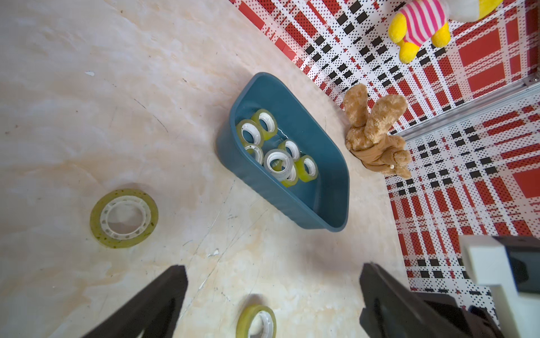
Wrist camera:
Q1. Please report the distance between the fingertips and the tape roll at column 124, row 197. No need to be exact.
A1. ~15 cm

